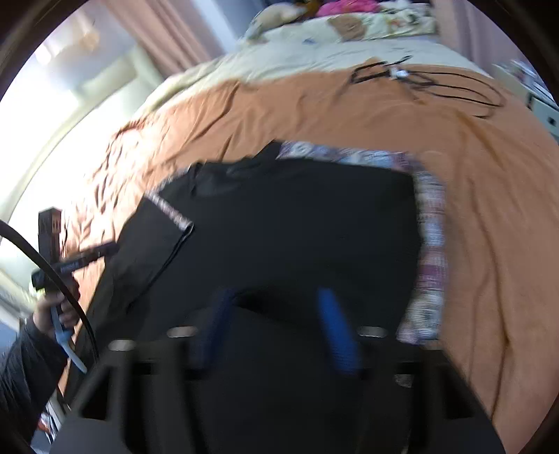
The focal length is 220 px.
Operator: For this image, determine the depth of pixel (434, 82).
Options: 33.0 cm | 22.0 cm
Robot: 33.0 cm
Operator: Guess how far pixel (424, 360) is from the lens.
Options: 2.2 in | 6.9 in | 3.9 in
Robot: 2.2 in
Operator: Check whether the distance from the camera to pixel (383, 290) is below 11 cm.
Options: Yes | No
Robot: No
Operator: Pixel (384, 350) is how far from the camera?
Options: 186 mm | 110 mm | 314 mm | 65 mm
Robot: 65 mm
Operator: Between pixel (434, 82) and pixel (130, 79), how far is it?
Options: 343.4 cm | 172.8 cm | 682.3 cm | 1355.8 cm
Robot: 172.8 cm
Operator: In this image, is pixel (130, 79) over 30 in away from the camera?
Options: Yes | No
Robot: Yes
